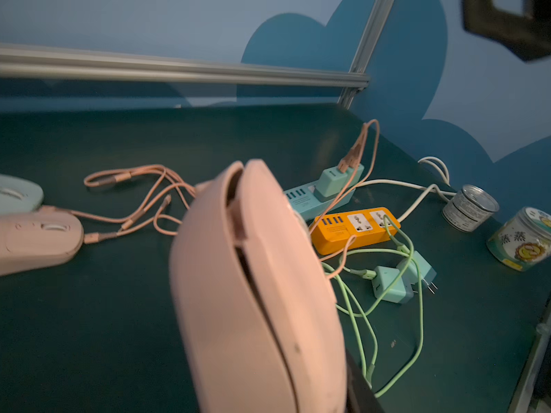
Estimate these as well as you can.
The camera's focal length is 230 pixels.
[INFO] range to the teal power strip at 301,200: 35.6 centimeters.
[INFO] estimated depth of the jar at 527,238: 38.2 centimeters.
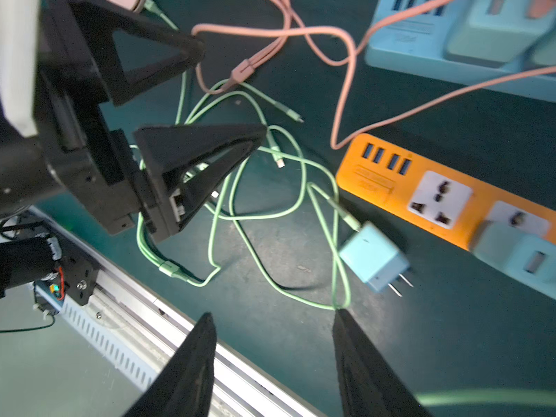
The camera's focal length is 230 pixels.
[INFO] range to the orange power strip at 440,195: 19.0 centimeters.
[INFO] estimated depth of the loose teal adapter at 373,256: 21.1 centimeters.
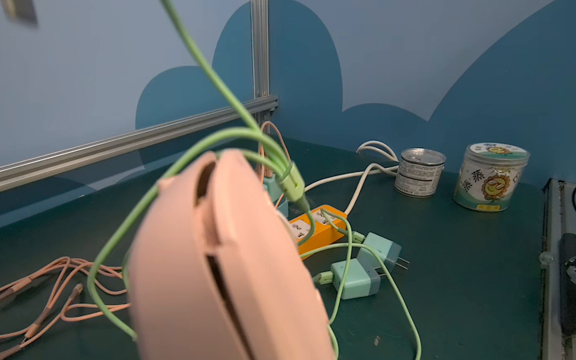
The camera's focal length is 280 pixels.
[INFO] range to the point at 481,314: 30.0 centimeters.
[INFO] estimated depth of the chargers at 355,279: 30.2 centimeters.
